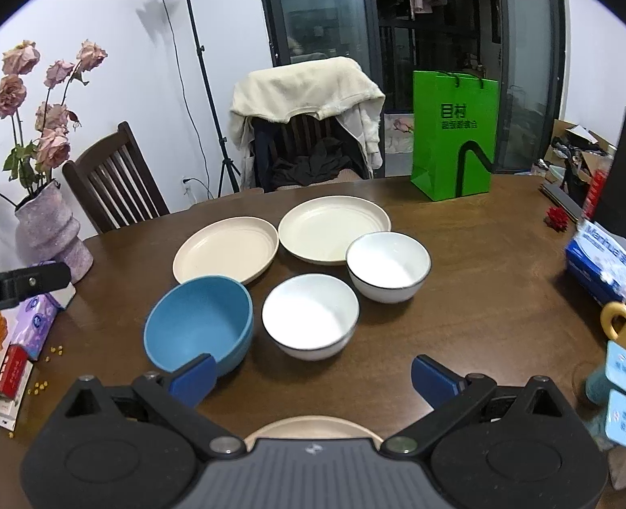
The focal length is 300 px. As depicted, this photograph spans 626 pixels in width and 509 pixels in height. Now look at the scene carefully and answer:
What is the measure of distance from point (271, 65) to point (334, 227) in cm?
156.9

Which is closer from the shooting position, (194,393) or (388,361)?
(194,393)

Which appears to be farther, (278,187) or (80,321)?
(278,187)

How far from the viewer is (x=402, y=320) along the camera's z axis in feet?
1.298

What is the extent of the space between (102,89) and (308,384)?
1.257 metres

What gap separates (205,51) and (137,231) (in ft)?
4.139

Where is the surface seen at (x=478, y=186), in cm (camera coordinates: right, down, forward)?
(38.8, -16.9, 61.9)

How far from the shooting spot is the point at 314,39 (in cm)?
159.4

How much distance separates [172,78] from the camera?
1455mm

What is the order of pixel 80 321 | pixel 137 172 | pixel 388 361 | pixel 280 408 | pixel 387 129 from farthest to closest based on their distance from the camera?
pixel 387 129 > pixel 137 172 > pixel 80 321 > pixel 388 361 > pixel 280 408

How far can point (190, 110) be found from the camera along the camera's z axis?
4.891ft

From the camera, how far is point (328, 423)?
273mm

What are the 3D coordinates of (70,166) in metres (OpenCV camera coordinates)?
(-0.725, -0.289, 0.658)

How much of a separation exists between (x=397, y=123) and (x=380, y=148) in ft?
5.202

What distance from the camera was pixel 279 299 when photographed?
385 millimetres

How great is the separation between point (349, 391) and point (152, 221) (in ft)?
2.166

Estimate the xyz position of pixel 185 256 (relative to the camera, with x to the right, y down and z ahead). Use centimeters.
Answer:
(-24.4, 0.1, 54.0)

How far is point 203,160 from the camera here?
5.819 feet

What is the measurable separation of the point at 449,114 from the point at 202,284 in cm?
54.2

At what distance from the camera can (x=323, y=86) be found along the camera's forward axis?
1175mm

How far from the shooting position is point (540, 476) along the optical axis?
32 mm

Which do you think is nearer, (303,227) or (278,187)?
(303,227)

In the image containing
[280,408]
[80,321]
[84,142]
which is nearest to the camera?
[280,408]
